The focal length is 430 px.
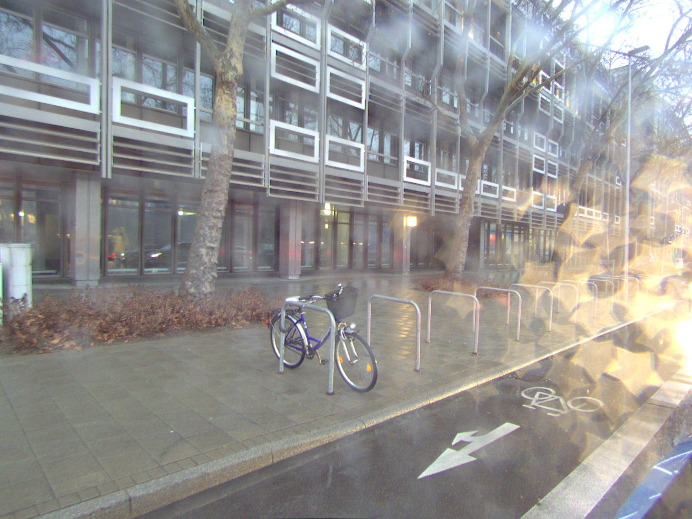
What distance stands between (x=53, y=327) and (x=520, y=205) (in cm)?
2784

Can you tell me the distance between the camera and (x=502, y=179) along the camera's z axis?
26576 mm

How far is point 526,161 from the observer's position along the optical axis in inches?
1250

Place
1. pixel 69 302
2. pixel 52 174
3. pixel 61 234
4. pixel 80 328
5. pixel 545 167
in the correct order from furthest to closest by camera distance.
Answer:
pixel 545 167 → pixel 61 234 → pixel 52 174 → pixel 69 302 → pixel 80 328

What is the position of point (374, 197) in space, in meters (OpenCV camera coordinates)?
(1.29, -2.77, 19.74)

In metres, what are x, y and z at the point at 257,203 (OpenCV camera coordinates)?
(-3.89, -2.37, 18.70)

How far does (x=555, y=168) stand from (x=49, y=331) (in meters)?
34.2

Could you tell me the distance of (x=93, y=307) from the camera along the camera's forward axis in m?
6.35

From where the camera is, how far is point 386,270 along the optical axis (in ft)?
77.5

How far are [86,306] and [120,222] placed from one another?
2740 cm

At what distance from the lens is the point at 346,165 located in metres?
16.8

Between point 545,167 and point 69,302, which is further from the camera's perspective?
point 545,167

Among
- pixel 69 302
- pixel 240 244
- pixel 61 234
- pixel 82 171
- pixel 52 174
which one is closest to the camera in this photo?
pixel 69 302

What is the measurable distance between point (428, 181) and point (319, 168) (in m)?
7.28

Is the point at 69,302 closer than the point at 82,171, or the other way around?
the point at 69,302

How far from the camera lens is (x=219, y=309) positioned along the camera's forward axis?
725cm

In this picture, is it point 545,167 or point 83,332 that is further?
point 545,167

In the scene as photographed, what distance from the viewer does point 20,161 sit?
1025 cm

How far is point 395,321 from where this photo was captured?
8.75 meters

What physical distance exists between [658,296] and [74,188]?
20135 millimetres

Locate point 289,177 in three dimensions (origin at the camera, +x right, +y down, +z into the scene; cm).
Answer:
(-201, -277, 1505)

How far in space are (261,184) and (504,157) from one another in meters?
18.1

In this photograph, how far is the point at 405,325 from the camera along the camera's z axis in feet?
27.4
